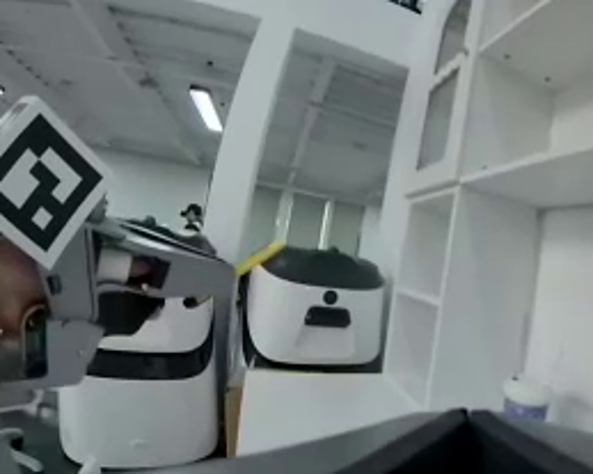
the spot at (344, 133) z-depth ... 423cm.
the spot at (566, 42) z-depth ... 49cm.
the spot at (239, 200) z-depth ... 206cm.
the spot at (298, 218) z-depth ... 673cm.
